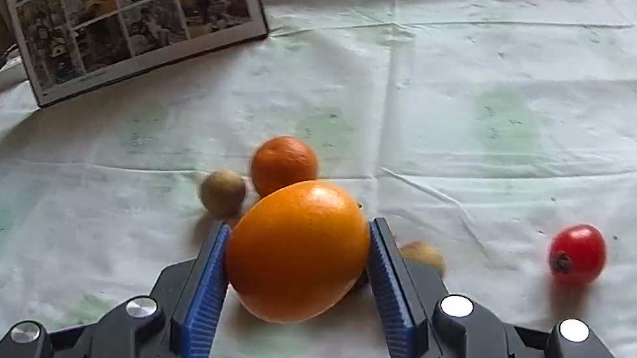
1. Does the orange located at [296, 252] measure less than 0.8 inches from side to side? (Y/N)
N.
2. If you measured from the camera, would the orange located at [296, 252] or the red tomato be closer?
The orange.
